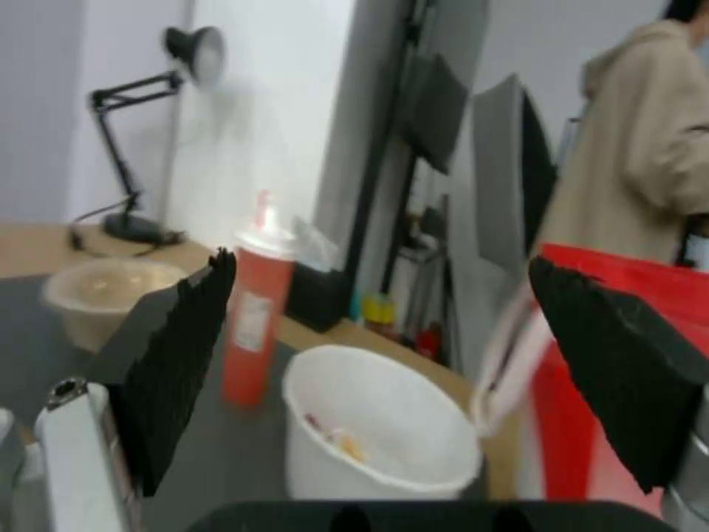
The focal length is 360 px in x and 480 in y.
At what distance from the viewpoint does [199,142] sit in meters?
1.120

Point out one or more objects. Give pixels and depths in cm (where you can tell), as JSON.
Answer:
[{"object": "white bowl", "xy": [380, 424], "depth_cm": 52.2}, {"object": "bag", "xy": [628, 289]}]

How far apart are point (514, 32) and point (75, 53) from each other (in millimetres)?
2880

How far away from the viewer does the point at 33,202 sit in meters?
1.187

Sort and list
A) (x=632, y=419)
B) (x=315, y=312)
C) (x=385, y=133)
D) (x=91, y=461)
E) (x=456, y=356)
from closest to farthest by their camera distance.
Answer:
(x=91, y=461) → (x=632, y=419) → (x=315, y=312) → (x=385, y=133) → (x=456, y=356)

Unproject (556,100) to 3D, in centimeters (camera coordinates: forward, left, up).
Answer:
(273.9, -155.9, 96.2)

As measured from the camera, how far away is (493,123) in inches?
68.47

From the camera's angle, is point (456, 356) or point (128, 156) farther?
point (456, 356)

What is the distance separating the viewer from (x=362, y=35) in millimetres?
992

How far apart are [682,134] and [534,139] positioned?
2.885ft

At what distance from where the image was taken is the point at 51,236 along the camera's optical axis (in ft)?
2.680

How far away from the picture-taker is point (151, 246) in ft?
3.151

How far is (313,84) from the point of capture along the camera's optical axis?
96.6cm

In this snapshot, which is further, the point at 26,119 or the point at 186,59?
the point at 26,119

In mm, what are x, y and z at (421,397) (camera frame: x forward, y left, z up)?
(510, -95, -141)

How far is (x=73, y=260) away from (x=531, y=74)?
3.065 m

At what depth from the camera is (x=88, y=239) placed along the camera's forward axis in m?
0.881

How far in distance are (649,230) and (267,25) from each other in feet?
3.682
